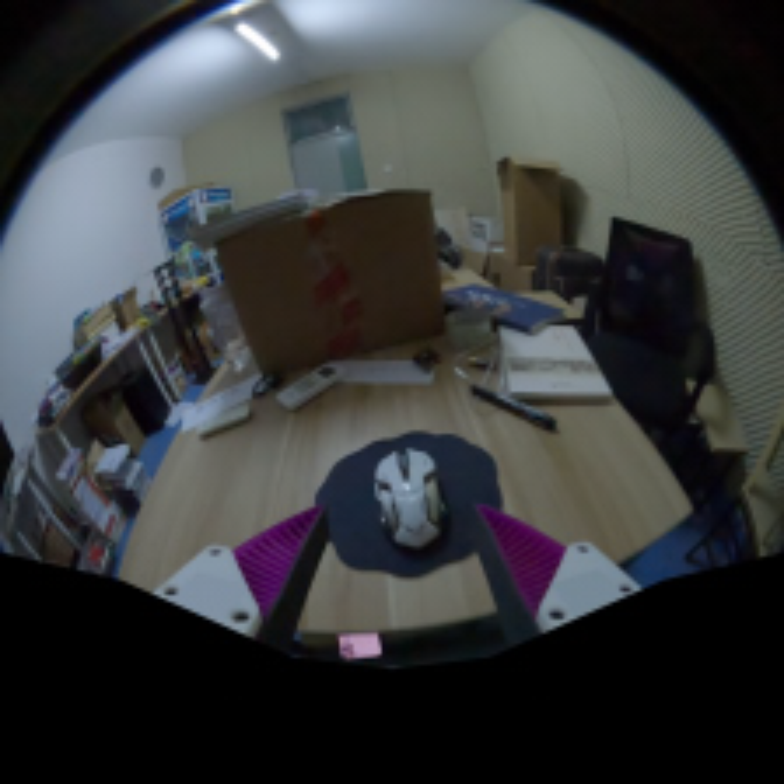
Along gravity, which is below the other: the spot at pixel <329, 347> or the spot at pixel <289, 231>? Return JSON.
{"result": "spot at pixel <329, 347>"}

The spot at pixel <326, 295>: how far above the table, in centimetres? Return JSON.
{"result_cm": 13.9}

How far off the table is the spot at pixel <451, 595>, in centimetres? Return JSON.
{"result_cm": 0.0}

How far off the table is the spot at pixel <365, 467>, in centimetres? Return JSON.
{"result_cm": 0.0}

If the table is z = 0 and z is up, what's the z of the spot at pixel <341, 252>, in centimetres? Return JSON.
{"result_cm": 21.3}

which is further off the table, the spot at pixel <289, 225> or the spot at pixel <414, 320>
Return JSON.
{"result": "spot at pixel <289, 225>"}

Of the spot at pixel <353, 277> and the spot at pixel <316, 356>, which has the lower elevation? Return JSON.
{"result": "spot at pixel <316, 356>"}

